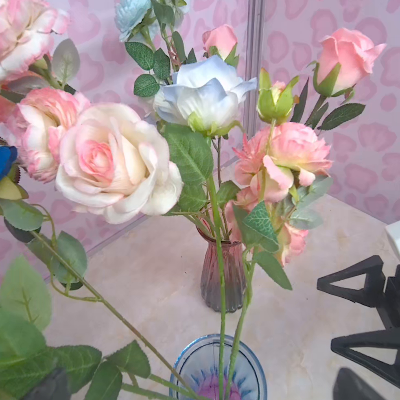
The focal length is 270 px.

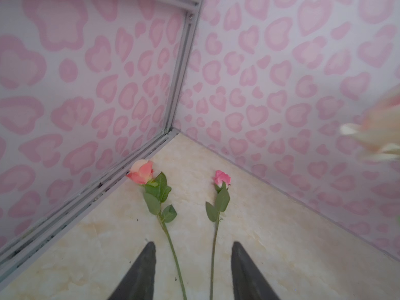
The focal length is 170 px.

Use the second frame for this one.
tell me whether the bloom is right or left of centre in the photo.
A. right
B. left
B
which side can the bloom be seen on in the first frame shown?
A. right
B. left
B
